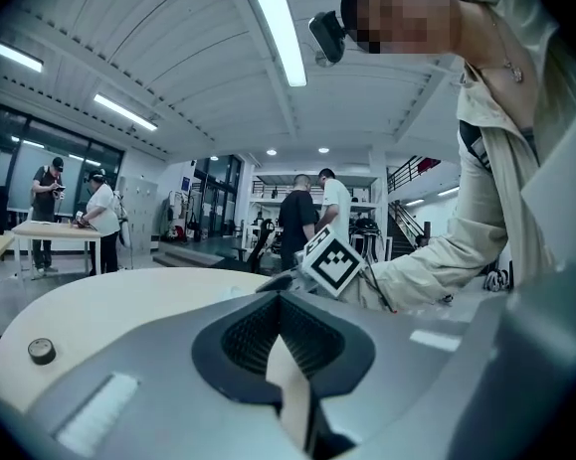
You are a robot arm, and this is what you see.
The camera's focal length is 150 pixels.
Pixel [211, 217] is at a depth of 504 cm.
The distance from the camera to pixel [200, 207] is 471 cm.
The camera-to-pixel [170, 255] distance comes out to 288 cm.
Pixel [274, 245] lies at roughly 227 cm from the camera.
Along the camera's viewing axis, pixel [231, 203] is 539 cm out.
